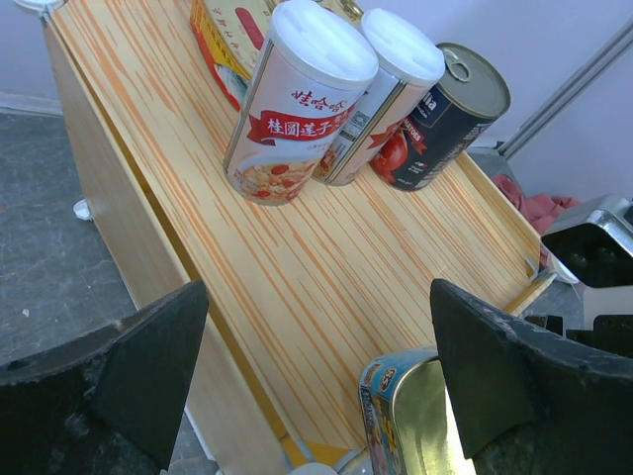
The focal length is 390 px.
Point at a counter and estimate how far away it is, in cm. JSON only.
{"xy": [297, 277], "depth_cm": 26.3}
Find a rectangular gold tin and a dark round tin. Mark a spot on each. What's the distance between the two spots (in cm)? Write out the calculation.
Rectangular gold tin: pixel (415, 421), depth ~ 13.2 cm
Dark round tin: pixel (440, 114), depth ~ 28.6 cm
Offset across the image ~ 16.4 cm
Depth offset = 28.6 - 13.2 = 15.4 cm
Distance = sqrt(offset across the image**2 + depth offset**2) = sqrt(16.4**2 + 15.4**2) = 22.5 cm
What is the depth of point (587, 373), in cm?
6.2
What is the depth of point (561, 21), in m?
0.683
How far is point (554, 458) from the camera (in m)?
0.072
